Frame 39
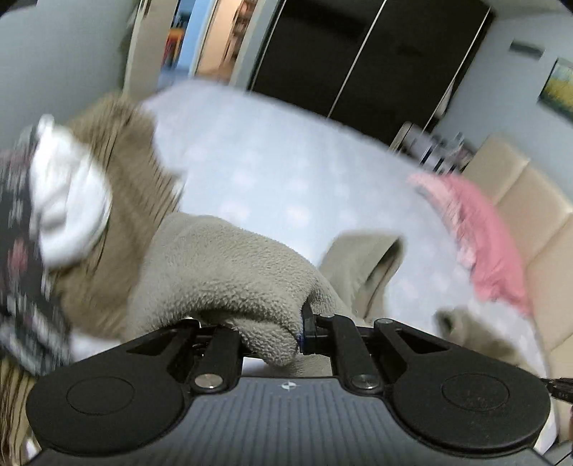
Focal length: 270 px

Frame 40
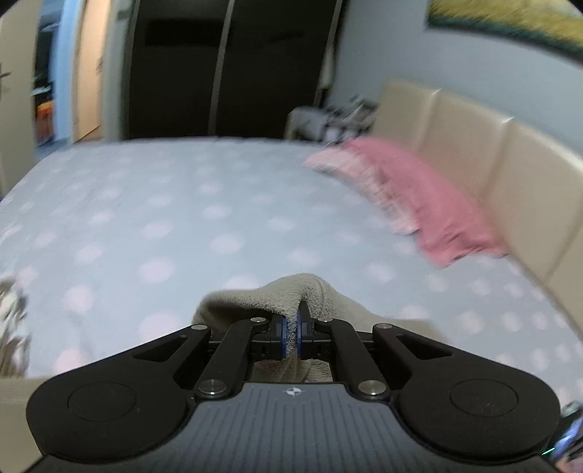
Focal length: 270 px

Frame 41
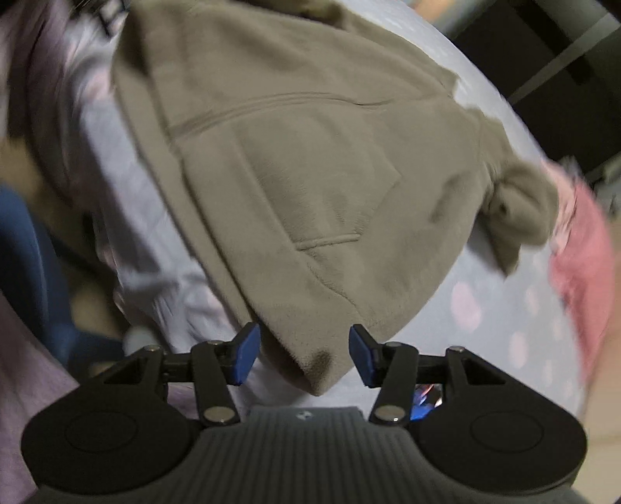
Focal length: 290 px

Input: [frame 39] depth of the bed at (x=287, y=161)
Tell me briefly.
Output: Depth: 0.89 m.
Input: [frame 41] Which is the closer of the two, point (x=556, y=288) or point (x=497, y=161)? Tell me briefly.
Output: Point (x=497, y=161), by the look of it.
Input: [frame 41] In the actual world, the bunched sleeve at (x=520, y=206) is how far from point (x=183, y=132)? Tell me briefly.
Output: About 0.45 m apart.
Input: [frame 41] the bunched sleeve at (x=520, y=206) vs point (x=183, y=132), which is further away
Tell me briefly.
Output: The bunched sleeve at (x=520, y=206), it's more distant.
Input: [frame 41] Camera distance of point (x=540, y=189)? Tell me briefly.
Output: It's roughly 0.35 m from the lens.
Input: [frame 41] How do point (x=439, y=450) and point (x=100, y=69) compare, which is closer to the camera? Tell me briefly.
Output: Point (x=439, y=450) is closer to the camera.
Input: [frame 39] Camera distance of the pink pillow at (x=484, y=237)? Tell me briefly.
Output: It's 0.88 m away.
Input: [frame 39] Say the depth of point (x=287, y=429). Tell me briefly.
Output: 0.05 m.
